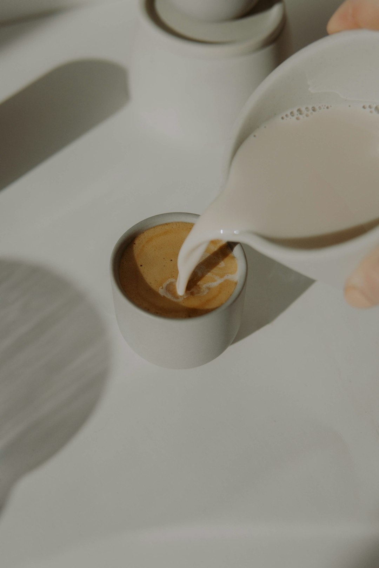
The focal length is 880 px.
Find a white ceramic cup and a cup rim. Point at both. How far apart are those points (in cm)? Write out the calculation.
White ceramic cup: at (175, 331), depth ~ 41.0 cm
Cup rim: at (162, 221), depth ~ 45.6 cm
Difference in the image plane ~ 5.5 cm
Depth difference = 45.6 - 41.0 = 4.6 cm
Total distance = sqrt(difference in the image plane**2 + depth difference**2) = sqrt(5.5**2 + 4.6**2) = 7.2 cm
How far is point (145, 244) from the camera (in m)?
0.450
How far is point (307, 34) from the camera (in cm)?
59.8
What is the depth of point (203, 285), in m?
0.441
